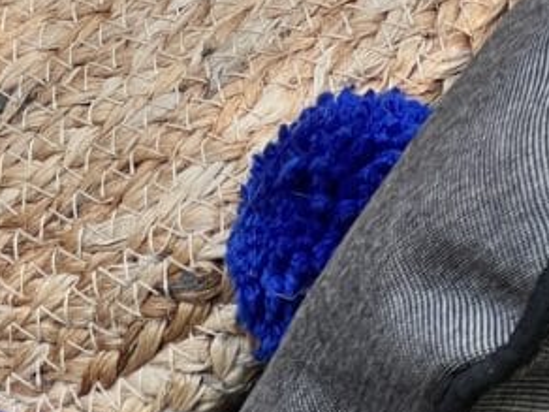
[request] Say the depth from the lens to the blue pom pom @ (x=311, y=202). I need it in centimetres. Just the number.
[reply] 85.6
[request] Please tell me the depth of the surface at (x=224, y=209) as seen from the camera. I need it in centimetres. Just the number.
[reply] 88.8
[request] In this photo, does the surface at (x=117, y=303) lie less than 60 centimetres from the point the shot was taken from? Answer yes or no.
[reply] No
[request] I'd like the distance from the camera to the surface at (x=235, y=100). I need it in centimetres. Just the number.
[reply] 89.7
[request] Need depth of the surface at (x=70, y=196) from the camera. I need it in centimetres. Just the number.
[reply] 89.9
